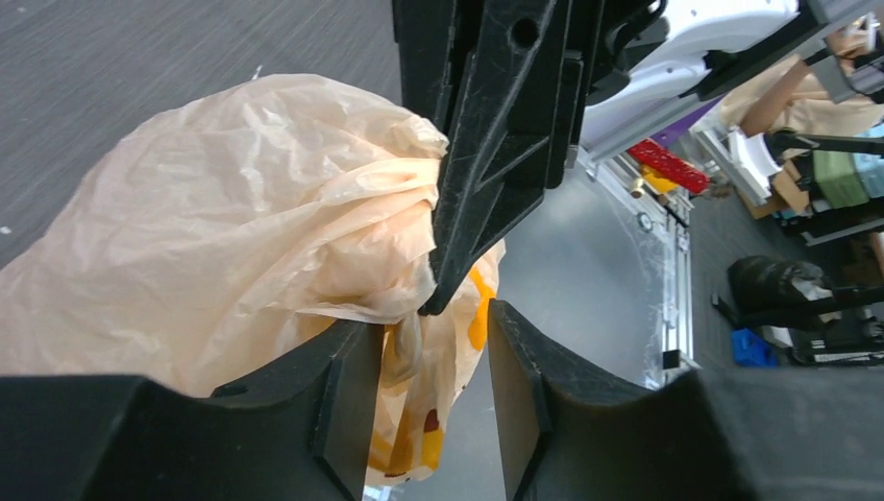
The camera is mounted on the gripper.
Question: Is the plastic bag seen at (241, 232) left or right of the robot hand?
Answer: Left, no doubt.

